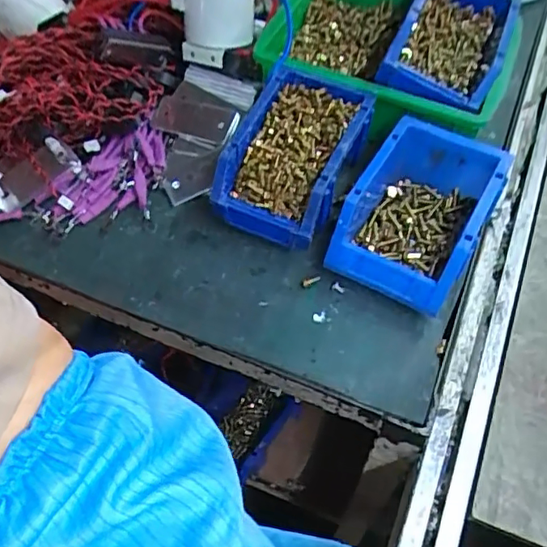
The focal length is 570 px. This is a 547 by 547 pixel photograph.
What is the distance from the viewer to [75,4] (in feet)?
2.17

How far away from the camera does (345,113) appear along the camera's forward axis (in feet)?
1.79

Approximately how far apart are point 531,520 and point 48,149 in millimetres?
539

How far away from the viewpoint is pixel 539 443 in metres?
0.45

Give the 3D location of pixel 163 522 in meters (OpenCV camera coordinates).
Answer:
(-0.043, 0.098, 0.224)

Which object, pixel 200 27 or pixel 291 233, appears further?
pixel 200 27

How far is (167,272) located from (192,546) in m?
0.33

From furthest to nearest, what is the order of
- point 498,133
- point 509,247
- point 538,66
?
point 538,66, point 498,133, point 509,247

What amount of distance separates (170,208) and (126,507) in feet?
1.24

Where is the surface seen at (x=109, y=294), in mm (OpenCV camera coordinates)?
(-147, 19, 512)

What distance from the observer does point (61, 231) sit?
1.803 feet

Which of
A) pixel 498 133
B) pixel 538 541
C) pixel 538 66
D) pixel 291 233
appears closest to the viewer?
pixel 538 541

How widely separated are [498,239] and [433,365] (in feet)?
0.57

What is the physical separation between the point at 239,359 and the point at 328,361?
0.244 feet

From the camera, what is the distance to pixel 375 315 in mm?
502

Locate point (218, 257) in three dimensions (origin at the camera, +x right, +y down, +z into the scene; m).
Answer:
(-0.053, -0.015, 0.543)

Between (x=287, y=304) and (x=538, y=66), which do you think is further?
(x=538, y=66)

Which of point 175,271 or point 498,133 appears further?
point 498,133

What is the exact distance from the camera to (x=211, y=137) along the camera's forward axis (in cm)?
58.7

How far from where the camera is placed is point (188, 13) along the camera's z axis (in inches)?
24.18

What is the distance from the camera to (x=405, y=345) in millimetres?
489

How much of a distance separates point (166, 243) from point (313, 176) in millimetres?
150

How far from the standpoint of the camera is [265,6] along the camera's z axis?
0.67 m
